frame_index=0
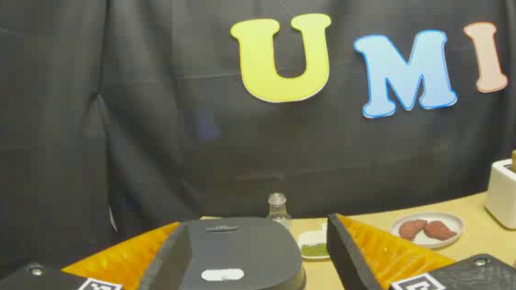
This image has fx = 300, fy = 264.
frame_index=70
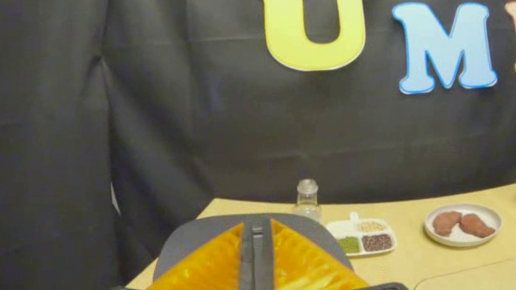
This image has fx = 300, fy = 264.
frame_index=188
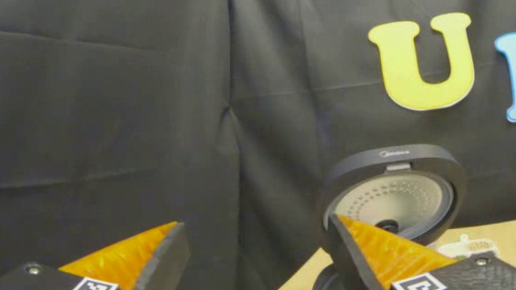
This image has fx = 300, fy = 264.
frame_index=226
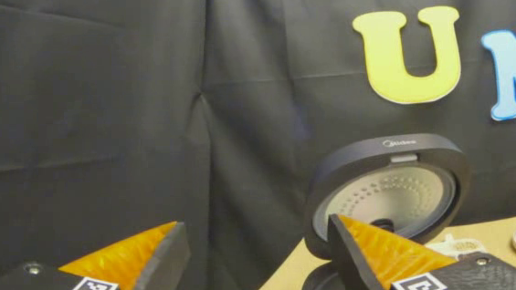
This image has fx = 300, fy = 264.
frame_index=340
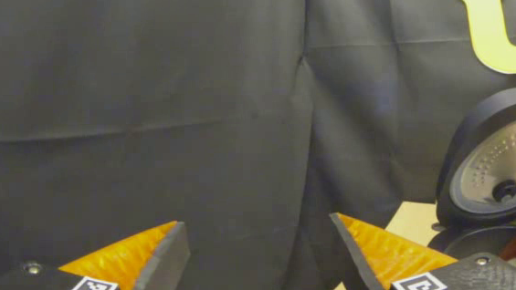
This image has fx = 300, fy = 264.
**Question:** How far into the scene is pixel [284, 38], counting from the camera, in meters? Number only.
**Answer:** 0.87

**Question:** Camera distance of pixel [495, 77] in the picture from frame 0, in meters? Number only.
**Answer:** 0.84

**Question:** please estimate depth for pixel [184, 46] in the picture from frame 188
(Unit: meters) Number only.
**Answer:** 0.91

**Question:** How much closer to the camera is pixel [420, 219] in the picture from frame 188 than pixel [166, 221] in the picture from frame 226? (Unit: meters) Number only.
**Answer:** 0.42

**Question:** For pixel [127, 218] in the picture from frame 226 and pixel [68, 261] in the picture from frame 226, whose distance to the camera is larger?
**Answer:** pixel [127, 218] in the picture from frame 226

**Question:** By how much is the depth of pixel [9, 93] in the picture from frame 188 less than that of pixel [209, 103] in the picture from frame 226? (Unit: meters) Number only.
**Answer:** 0.54

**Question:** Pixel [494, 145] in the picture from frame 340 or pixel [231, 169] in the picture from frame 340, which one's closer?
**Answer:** pixel [494, 145] in the picture from frame 340

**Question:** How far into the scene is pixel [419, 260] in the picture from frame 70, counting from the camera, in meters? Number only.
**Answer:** 0.51

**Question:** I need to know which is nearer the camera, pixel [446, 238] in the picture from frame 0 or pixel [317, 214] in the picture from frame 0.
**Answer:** pixel [446, 238] in the picture from frame 0

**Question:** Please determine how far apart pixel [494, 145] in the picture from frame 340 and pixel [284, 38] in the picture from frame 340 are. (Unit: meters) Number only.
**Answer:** 0.74

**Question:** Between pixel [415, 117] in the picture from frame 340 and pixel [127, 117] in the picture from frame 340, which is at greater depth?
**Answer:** pixel [415, 117] in the picture from frame 340

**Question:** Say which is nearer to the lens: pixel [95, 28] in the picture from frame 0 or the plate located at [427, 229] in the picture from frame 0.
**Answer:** plate located at [427, 229] in the picture from frame 0

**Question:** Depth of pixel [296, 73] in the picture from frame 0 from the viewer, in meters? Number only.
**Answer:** 0.93

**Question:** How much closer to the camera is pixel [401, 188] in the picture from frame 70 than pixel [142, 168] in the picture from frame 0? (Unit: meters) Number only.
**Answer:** 0.18

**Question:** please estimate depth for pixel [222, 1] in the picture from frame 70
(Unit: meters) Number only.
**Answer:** 0.77

